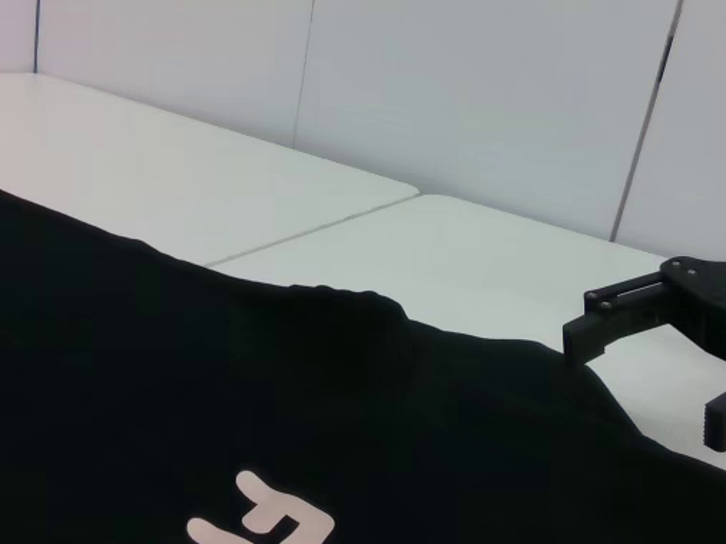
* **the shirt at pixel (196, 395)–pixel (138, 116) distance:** 63.1 cm
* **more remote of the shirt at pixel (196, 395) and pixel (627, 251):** pixel (627, 251)
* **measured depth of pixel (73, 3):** 106.1 cm
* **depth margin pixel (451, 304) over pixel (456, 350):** 10.8 cm
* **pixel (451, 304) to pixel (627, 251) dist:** 29.2 cm
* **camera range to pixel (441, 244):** 74.9 cm
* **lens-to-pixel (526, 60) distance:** 85.5 cm
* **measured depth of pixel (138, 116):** 98.4 cm
